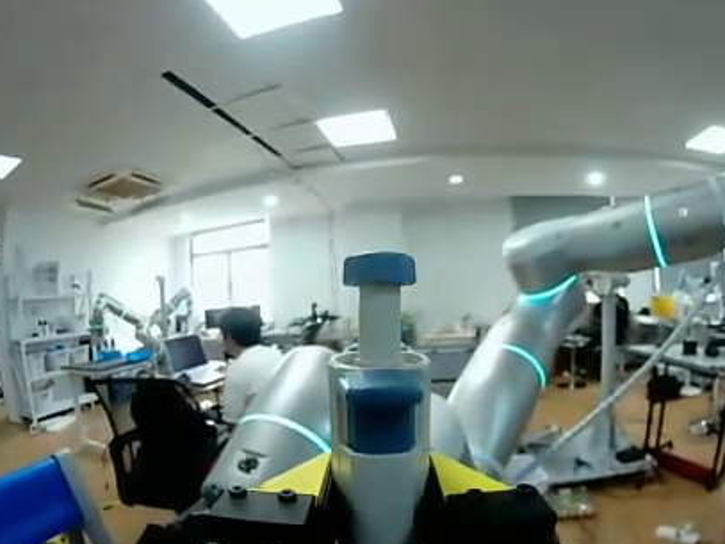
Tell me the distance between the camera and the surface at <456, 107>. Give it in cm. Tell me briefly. Estimated at 283 centimeters.
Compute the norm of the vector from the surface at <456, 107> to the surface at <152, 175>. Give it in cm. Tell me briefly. roughly 309 centimeters
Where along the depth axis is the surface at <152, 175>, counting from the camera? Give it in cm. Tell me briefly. Looks like 354 centimeters.
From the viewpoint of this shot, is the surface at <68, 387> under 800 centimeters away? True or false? True
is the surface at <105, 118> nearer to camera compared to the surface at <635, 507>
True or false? False
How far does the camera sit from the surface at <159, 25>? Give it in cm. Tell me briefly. Roughly 145 centimeters.
